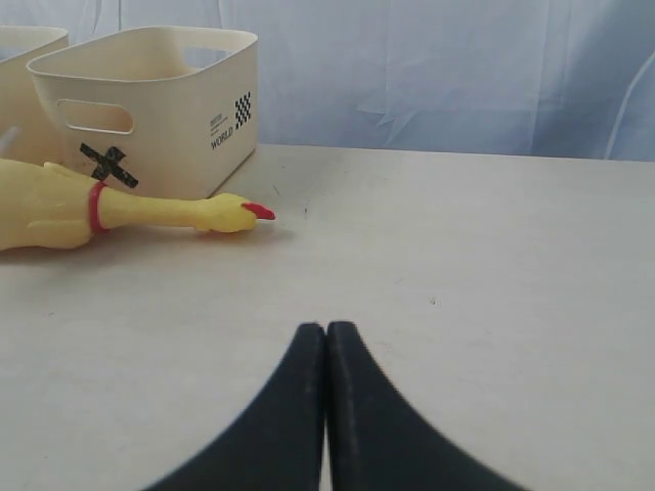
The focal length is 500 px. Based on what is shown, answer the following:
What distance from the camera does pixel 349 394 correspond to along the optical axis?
84 mm

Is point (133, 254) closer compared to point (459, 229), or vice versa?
point (133, 254)

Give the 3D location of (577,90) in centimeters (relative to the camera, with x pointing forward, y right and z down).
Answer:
(73.0, 36.1, -19.2)

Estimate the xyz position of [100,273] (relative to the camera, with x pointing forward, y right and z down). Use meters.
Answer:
(0.450, -0.199, 0.044)

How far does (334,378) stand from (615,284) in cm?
43.2

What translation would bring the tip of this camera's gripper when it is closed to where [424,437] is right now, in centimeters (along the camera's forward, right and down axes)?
(-4.9, 1.4, -0.2)

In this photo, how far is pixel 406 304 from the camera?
0.42m

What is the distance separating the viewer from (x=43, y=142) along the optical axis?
0.59 m

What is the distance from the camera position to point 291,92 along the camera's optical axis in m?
0.79

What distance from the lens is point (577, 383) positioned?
349 millimetres

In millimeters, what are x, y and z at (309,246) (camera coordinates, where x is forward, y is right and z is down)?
(490, -16, 21)

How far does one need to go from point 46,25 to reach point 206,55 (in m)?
0.31

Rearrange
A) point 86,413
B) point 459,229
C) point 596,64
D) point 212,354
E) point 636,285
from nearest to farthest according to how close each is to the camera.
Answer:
point 86,413 < point 212,354 < point 636,285 < point 459,229 < point 596,64

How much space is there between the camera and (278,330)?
0.39m

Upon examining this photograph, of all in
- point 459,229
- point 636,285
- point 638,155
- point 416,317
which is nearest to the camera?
point 416,317

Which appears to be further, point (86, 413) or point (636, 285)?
point (636, 285)

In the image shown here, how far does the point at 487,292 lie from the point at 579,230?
156mm

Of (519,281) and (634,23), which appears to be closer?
(519,281)

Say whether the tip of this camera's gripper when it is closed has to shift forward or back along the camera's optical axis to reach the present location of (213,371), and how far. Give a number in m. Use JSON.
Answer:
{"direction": "forward", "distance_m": 0.235}

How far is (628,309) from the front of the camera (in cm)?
41.5

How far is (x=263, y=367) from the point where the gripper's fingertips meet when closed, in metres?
0.25

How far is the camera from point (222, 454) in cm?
6.7

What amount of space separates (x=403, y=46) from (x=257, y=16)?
219 millimetres

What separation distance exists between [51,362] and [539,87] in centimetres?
69.2

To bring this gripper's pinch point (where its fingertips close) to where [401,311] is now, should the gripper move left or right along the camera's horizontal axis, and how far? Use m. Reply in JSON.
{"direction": "right", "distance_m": 0.062}

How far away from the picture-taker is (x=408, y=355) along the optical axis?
36.8cm

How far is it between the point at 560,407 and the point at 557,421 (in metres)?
0.01
